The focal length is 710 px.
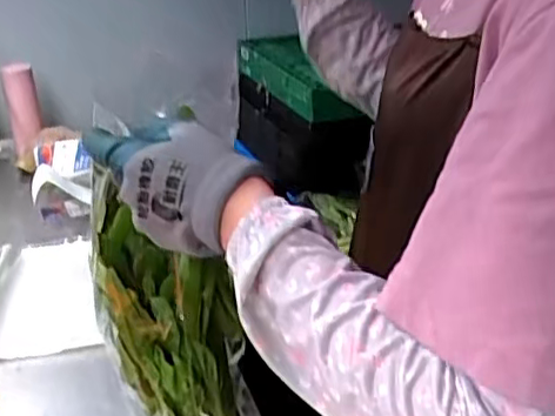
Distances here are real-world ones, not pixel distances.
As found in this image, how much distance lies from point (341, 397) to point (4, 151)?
3.552 feet

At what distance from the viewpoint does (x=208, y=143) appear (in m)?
0.458

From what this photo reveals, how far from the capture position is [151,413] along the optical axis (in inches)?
23.91

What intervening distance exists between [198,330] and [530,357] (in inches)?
12.69

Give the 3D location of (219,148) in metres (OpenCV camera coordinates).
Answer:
(-0.037, -0.038, 0.458)

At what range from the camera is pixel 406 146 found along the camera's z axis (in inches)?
19.38

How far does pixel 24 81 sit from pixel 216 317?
2.678ft

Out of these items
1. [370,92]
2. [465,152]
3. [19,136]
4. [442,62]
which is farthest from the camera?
[19,136]

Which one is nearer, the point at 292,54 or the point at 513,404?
the point at 513,404

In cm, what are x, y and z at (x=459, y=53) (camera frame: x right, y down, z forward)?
(10.9, -9.3, 41.9)

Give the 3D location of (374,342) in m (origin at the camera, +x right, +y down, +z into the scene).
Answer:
(0.051, 0.070, 0.368)

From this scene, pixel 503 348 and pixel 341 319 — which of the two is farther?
pixel 341 319

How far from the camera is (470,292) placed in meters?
0.331

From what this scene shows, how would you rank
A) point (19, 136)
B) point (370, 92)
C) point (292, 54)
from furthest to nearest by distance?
point (19, 136) > point (292, 54) > point (370, 92)

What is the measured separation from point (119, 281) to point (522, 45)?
0.359 metres

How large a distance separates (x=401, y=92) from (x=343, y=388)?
0.194 m

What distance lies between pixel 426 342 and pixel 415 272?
0.116ft

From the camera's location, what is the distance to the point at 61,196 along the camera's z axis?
1.092 metres

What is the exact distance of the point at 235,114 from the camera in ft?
4.667

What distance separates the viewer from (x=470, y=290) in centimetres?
33.1

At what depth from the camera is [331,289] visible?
39.0 centimetres

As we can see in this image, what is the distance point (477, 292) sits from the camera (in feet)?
1.079

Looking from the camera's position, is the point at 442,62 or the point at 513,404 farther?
the point at 442,62
